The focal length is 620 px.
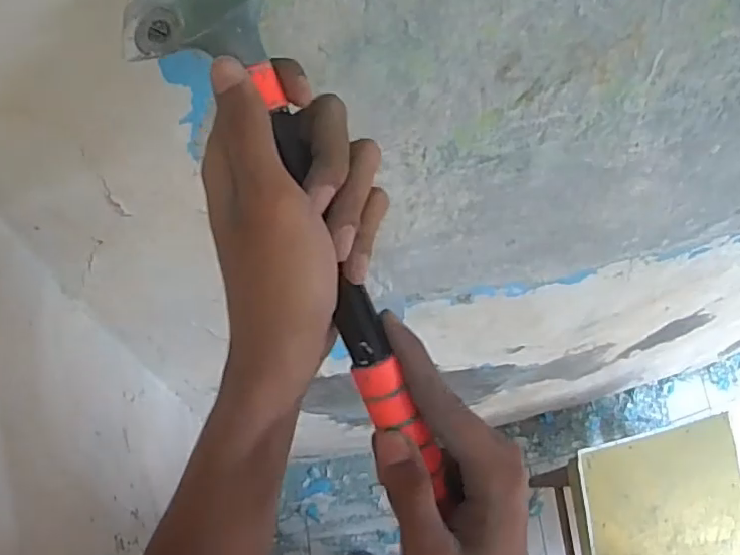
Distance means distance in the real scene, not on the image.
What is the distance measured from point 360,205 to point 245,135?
0.196 ft

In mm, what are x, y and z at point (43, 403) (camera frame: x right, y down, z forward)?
(-276, 118, 476)

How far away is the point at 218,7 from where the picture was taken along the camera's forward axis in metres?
0.24

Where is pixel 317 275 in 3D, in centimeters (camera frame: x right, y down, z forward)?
(-2.1, -0.1, 24.2)

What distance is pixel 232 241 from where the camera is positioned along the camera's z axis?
241mm

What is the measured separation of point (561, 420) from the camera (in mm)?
1672

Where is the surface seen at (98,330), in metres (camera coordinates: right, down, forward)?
(-0.290, 0.063, 0.623)

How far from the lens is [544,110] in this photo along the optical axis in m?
0.42

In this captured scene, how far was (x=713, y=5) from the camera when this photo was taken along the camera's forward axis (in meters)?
0.35

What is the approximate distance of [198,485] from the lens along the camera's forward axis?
1.003ft

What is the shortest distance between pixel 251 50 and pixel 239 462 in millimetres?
192

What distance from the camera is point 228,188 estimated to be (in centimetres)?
23.7

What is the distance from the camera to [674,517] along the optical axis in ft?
3.73

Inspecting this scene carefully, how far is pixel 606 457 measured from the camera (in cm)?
118.7

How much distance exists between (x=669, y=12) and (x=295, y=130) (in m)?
0.27
